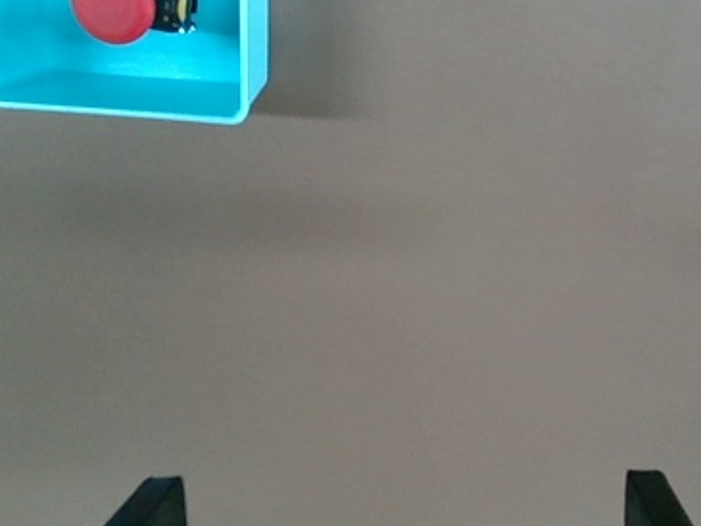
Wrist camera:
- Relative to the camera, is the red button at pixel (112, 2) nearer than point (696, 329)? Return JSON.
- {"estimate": true}
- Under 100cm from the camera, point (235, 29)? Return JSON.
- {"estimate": true}
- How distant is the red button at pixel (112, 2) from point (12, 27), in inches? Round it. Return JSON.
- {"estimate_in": 4}
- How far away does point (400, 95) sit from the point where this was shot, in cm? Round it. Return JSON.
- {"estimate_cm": 43}
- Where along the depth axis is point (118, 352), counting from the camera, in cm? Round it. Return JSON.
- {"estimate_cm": 52}
